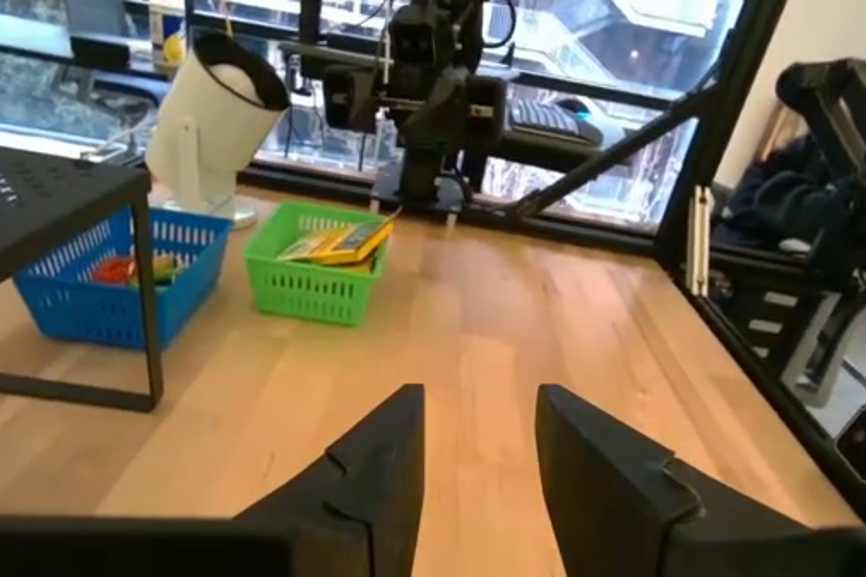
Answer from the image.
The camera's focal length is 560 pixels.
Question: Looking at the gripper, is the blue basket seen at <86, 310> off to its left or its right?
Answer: left

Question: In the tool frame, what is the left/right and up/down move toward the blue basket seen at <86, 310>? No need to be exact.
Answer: 0.25m to the left; 0.07m down

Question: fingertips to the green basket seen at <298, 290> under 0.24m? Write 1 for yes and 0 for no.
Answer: 0

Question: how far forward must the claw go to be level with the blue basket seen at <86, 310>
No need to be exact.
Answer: 0.26m

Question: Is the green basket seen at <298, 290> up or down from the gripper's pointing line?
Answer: down

